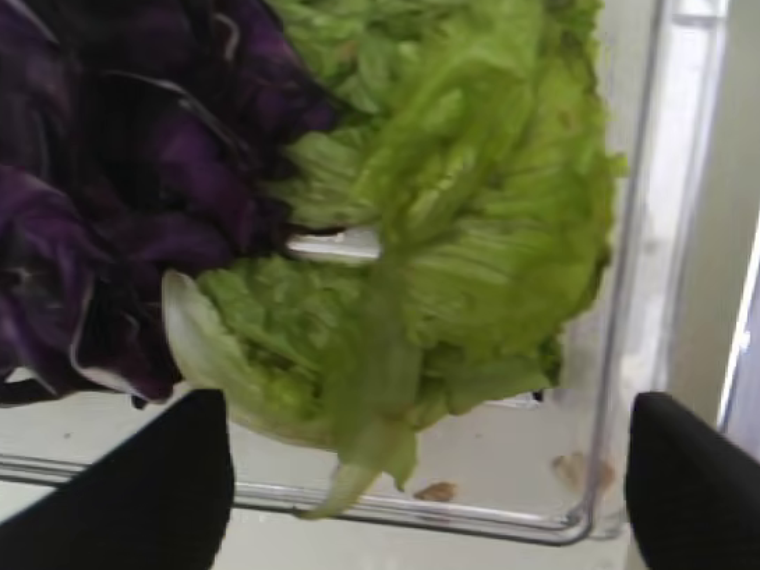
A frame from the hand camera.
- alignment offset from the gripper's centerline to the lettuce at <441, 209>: Right 0.3 cm and up 2.4 cm
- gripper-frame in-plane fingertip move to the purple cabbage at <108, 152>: Left 7.6 cm and up 3.7 cm
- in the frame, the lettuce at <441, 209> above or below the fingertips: Above
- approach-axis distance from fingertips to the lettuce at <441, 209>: 6.0 cm
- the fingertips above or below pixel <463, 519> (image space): Above
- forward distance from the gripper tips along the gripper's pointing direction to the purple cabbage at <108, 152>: 6.2 cm
